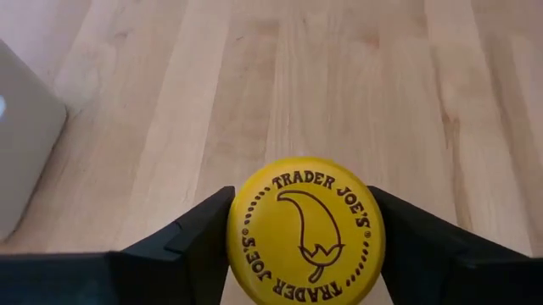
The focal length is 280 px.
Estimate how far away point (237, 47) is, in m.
0.25
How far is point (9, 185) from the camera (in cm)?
17.7
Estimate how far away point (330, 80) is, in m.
0.23
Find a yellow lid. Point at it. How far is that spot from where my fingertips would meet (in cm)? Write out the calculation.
Where the fingertips would meet: pixel (299, 203), depth ~ 11.0 cm
Yellow lid: pixel (306, 237), depth ~ 7.9 cm
Ahead = object depth - fingertip depth = 7.9 - 11.0 = -3.1 cm
Right of the fingertips ~ -0.1 cm
Down from the fingertips ~ 0.5 cm
Distance = sqrt(ahead**2 + right**2 + down**2) = sqrt((-3.1)**2 + (-0.1)**2 + 0.5**2) = 3.1 cm
